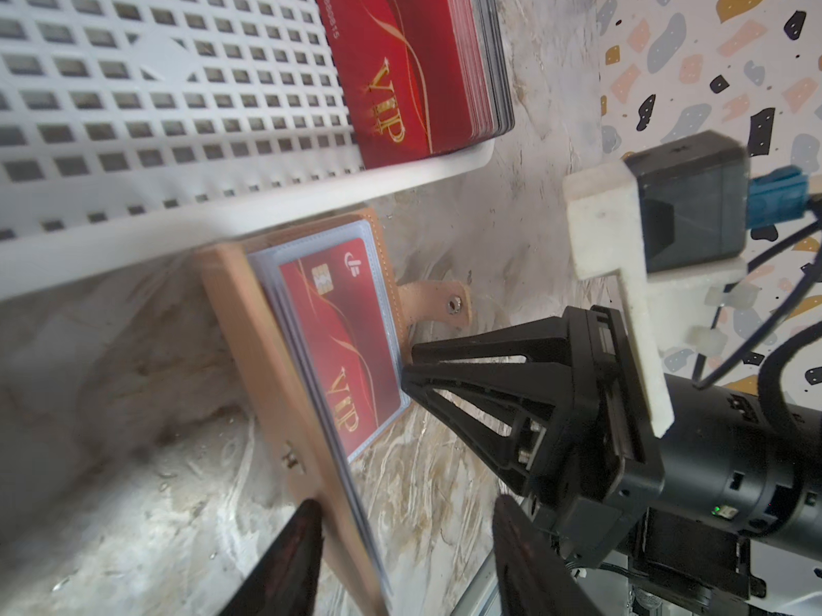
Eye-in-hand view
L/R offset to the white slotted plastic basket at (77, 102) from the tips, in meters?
left: 0.089 meters
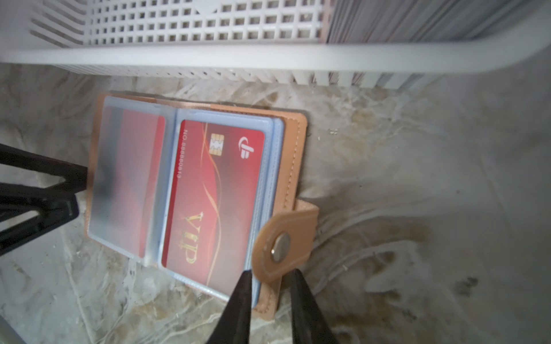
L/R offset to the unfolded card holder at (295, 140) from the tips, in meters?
right: 0.011 meters
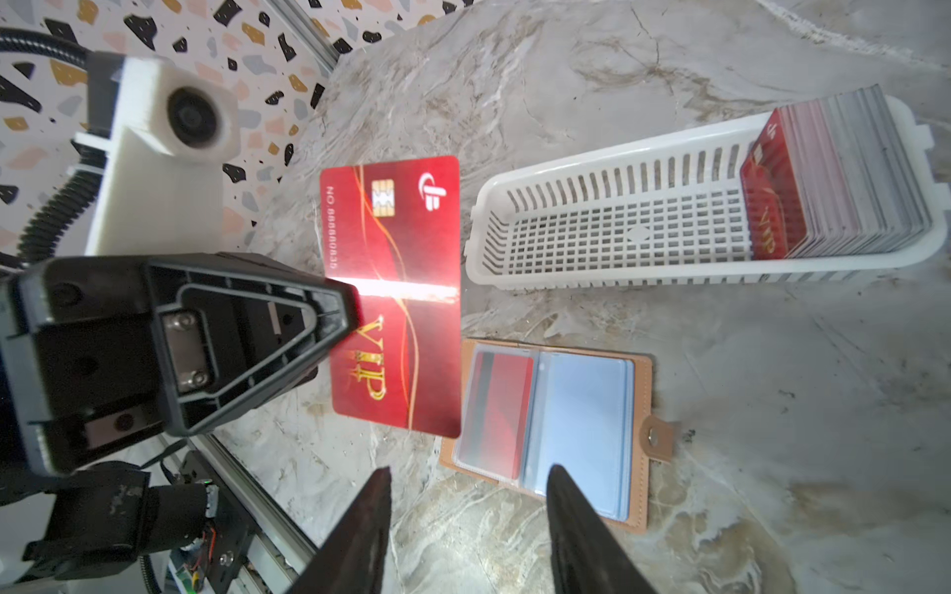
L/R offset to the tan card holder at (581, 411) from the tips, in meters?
right: 0.080 meters
